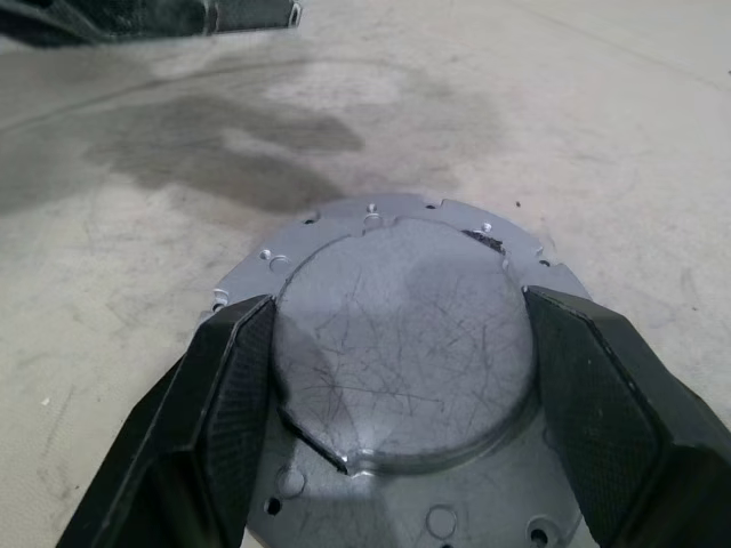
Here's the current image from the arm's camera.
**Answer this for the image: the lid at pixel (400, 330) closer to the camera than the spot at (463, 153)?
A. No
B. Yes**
B

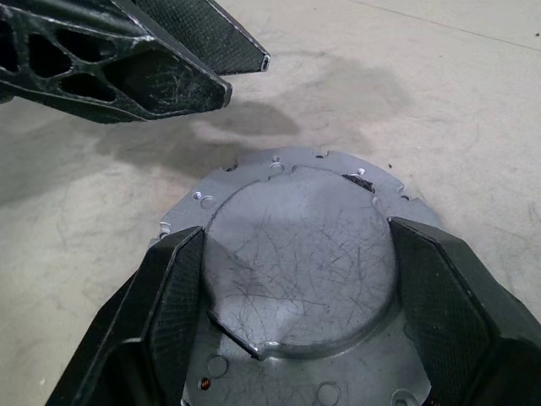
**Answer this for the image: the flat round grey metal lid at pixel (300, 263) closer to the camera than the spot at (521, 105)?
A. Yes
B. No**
A

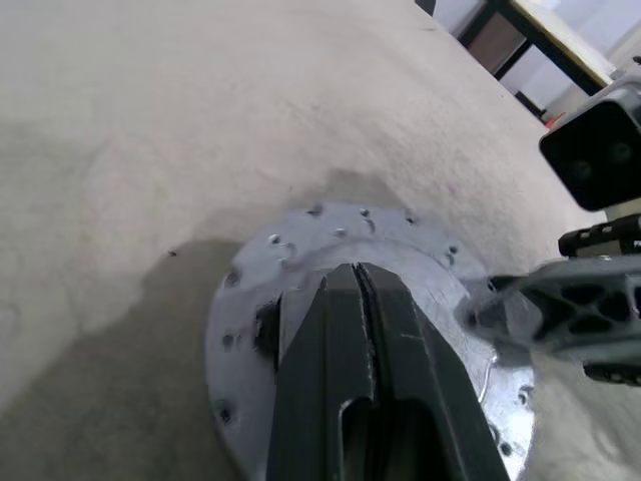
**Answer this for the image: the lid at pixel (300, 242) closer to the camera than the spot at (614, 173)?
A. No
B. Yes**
B

